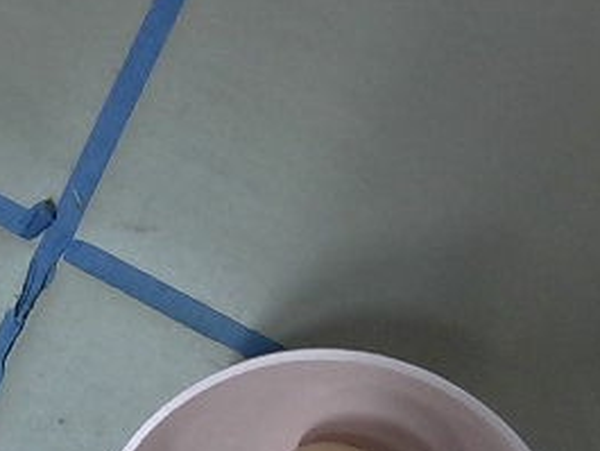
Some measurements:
Q1. So how far away from us is pixel (148, 1) in this picture? Reply in plain English.
A1. Pixel (148, 1) has a depth from the camera of 36.4 cm.

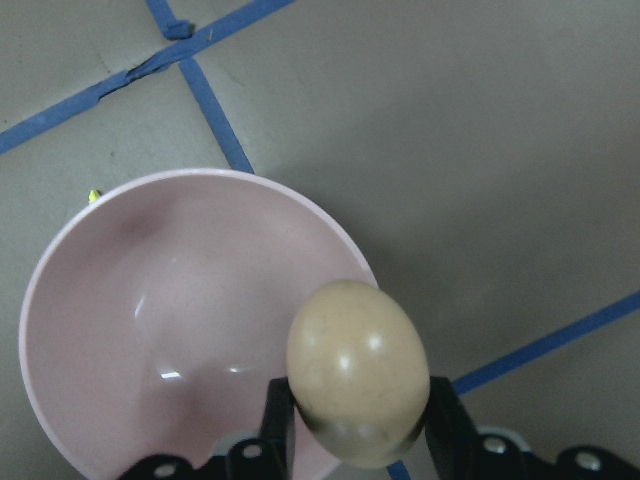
Q2. So how far away from us is pixel (74, 131) in this picture? Reply in plain English.
A2. Pixel (74, 131) has a depth from the camera of 25.3 cm.

